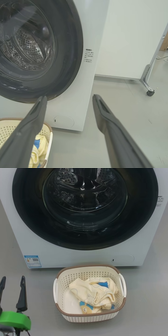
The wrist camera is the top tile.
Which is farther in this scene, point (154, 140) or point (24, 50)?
point (154, 140)

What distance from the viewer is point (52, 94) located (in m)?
0.447

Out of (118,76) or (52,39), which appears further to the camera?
(118,76)

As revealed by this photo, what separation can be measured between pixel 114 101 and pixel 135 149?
913mm

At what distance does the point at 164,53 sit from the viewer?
2555 mm

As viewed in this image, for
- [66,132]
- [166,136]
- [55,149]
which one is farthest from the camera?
[166,136]

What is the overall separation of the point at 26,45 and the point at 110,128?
18.28 inches

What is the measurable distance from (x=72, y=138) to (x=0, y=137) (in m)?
0.351

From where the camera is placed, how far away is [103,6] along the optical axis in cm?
33.2

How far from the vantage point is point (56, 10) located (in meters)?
0.315

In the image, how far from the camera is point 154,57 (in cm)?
108.1

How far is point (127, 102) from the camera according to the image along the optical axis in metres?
0.959

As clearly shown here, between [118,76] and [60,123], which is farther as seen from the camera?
[118,76]

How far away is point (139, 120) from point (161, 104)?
0.333 metres

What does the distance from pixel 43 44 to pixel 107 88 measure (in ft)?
2.615

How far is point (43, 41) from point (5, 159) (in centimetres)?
42.6

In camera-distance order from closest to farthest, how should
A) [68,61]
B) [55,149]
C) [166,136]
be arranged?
[68,61] → [55,149] → [166,136]

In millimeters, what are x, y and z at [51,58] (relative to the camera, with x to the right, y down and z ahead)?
(-120, -97, 427)

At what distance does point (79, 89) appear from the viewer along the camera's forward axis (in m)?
0.480

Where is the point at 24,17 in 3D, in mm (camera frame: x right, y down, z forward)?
(-200, -226, 367)

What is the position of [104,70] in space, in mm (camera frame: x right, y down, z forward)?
(195, -121, 1136)

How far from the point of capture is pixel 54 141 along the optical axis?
589mm

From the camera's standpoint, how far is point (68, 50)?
37.0 centimetres
